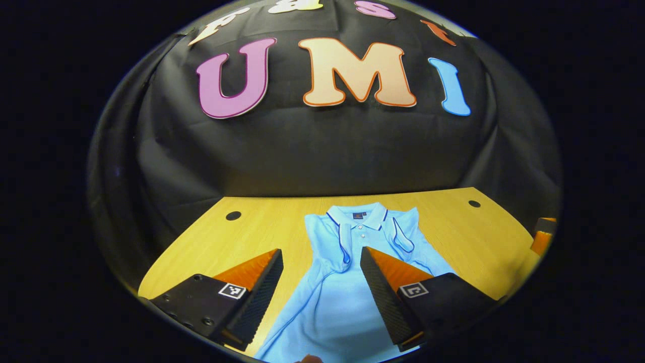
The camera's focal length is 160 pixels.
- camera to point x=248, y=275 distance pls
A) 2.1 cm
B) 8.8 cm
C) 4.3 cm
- B
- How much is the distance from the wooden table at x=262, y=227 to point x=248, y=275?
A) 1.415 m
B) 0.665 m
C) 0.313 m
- C
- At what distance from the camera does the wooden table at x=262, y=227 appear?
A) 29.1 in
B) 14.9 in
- B
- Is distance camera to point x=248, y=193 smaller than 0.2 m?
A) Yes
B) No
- B
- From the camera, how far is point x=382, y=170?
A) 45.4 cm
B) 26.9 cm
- A
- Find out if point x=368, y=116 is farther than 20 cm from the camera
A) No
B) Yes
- B
